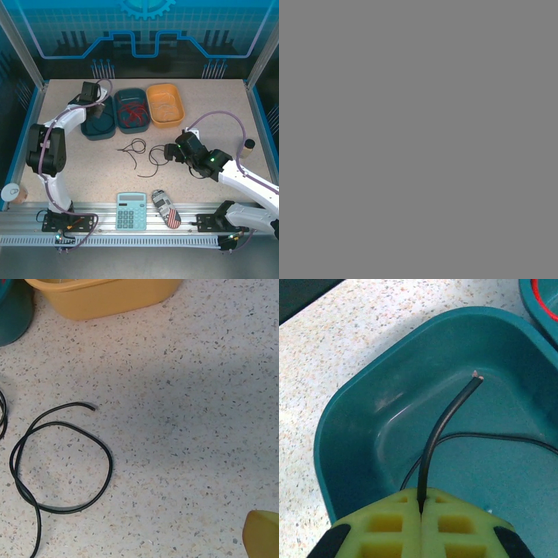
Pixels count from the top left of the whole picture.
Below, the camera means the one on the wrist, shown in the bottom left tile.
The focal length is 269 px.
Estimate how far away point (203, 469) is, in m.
0.225
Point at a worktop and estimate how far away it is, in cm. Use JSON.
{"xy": [214, 410], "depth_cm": 23.6}
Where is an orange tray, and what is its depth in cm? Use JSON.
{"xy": [111, 293], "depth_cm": 23.9}
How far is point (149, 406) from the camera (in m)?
0.249
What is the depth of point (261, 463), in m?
0.217
